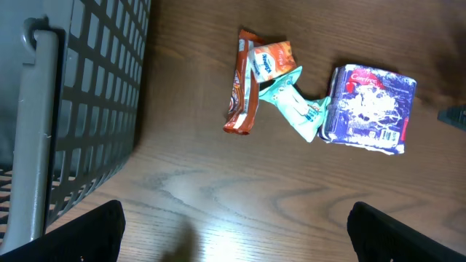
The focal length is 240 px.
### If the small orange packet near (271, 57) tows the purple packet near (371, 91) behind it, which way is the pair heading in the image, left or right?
left

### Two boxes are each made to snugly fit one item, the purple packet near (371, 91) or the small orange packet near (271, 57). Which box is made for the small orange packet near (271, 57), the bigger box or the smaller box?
the smaller box

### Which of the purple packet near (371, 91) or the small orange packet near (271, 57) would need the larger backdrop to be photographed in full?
the purple packet

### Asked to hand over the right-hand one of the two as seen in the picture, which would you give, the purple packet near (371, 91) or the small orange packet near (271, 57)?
the purple packet

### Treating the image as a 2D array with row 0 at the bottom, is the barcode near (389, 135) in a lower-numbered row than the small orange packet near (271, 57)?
yes

